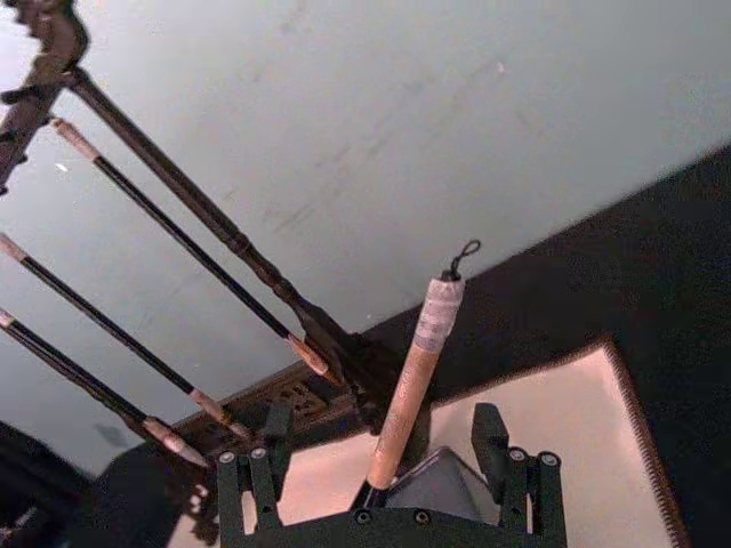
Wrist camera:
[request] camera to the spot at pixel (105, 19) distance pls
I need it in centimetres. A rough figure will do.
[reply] Looks like 38cm.
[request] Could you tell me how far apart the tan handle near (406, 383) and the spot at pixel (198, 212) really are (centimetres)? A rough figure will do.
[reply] They're about 16cm apart.
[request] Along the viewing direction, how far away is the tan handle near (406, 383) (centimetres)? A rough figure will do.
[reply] Somewhere near 21cm.
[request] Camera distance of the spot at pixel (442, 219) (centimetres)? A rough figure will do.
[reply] It's about 44cm away.
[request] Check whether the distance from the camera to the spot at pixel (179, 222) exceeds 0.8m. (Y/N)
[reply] N
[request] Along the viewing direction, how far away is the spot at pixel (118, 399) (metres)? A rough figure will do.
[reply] About 0.40m.
